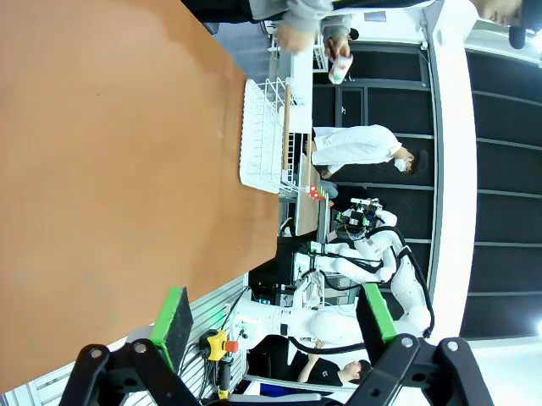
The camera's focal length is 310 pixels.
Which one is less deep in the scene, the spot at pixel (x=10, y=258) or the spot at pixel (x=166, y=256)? The spot at pixel (x=10, y=258).
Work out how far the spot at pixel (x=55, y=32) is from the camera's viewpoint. Approx. 246 mm.
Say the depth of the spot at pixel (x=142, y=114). Approx. 432 mm.
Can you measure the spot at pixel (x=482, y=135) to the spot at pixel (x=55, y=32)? Approx. 3616 mm.
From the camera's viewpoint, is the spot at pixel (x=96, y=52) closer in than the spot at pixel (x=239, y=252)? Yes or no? Yes.
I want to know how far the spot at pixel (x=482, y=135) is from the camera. Approx. 2736 mm.
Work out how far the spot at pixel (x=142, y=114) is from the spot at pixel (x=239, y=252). Approx. 524 mm.
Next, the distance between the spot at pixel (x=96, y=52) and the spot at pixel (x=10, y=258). Approx. 273 mm.
